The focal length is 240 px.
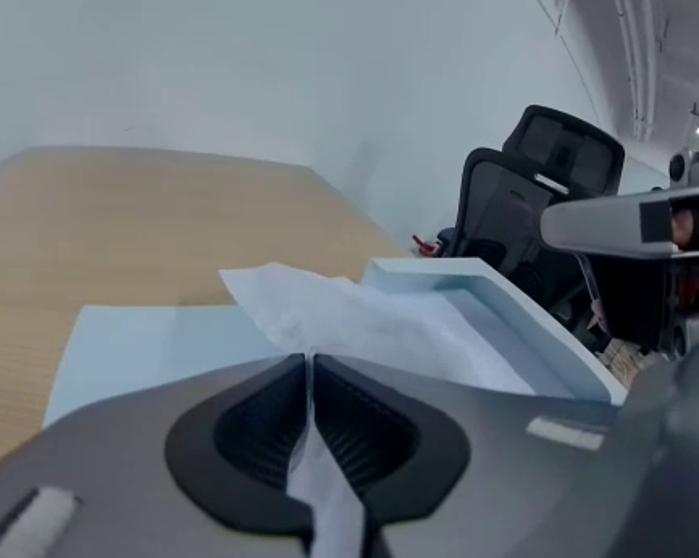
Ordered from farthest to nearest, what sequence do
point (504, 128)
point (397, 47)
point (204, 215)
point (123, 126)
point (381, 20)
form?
point (504, 128), point (397, 47), point (381, 20), point (123, 126), point (204, 215)

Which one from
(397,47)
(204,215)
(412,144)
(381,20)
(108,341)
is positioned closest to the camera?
(108,341)

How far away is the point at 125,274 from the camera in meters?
0.208

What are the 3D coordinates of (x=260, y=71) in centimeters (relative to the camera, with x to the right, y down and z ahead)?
(-25.5, -62.6, 54.3)

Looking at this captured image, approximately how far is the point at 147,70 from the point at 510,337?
101.1 cm

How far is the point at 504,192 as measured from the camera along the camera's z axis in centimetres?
62.8

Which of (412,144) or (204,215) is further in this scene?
(412,144)

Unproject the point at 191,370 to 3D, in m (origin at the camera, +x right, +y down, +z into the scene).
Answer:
(-0.124, 0.078, 0.170)

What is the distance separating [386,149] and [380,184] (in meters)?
0.161

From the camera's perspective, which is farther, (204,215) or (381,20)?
(381,20)

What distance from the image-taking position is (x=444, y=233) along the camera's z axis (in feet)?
3.360

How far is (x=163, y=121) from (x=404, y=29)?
0.915 metres

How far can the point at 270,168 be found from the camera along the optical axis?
0.681 metres

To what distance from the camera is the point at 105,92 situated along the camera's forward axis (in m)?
0.353

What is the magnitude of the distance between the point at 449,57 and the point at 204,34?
3.190 ft

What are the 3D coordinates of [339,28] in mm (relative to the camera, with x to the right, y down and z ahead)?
(-2, -808, 545)

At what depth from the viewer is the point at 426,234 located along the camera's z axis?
1.401 meters

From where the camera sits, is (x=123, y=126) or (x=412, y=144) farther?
(x=412, y=144)

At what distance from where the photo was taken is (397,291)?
28.7 centimetres

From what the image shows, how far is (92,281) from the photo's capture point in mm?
181

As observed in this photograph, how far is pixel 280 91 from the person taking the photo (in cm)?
61.0

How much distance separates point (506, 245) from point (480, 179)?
224 mm

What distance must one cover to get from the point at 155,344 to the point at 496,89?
5.395 ft
